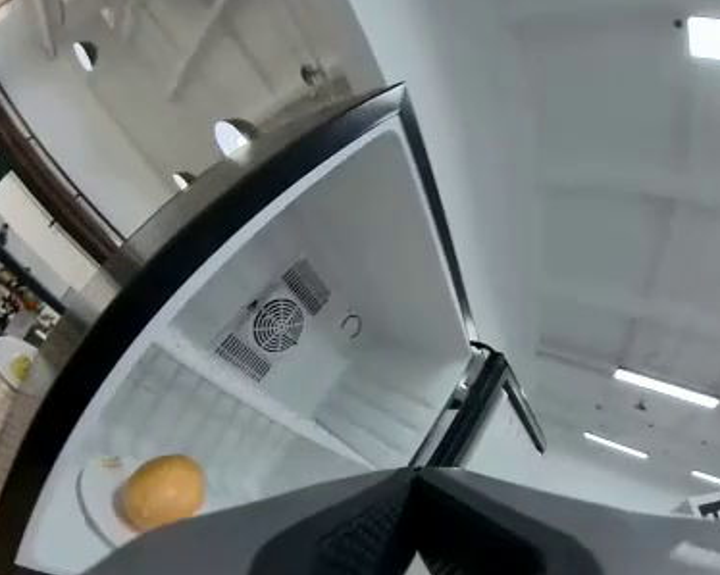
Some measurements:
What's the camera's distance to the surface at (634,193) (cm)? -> That's 172.1cm.
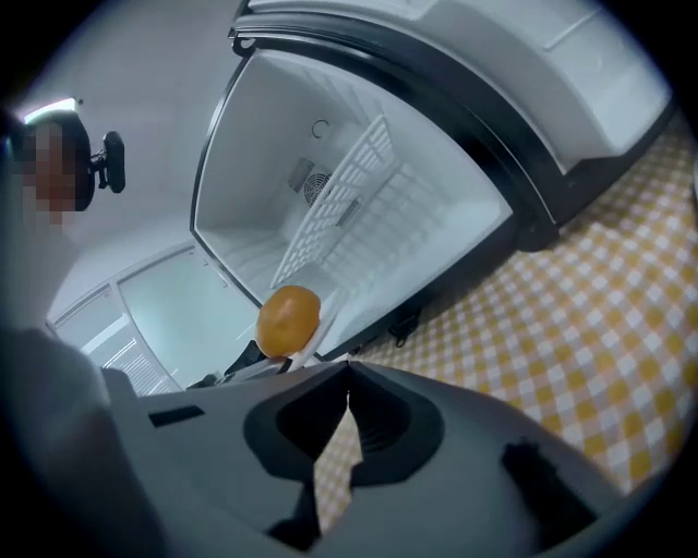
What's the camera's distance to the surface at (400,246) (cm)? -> That's 37.3cm.
